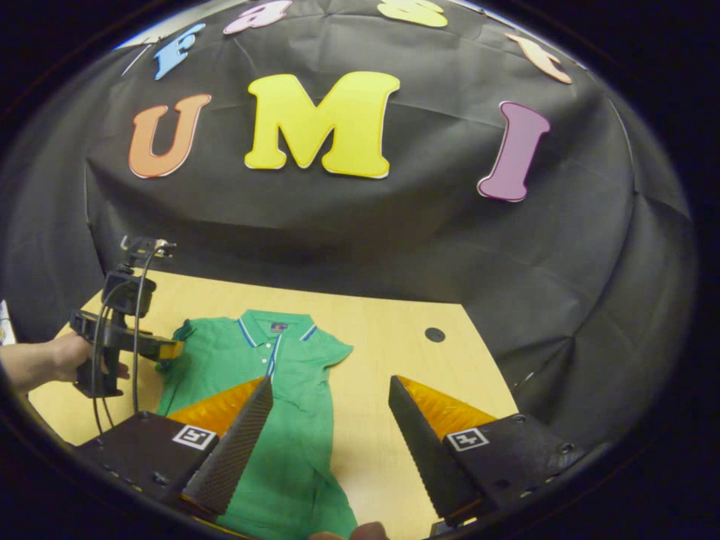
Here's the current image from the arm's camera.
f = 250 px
Q: Could you work out the distance between the spot at pixel (207, 370) and the spot at pixel (327, 276)? (in meters) Digits only.
A: 0.420
Q: Calculate the distance from the spot at pixel (171, 367) to the spot at pixel (357, 288). (in meters) Digits only.
A: 0.526
Q: Tell me the distance between the camera and the spot at pixel (378, 208). (in meters) Digits only.
A: 0.547
Q: What's the straight distance from the spot at pixel (221, 140) over to the spot at pixel (379, 339)? (in meters) Digits only.
A: 0.664
Q: Please compare the spot at pixel (379, 339) and the spot at pixel (171, 367) and say which is nearer to the camera.
A: spot at pixel (171, 367)
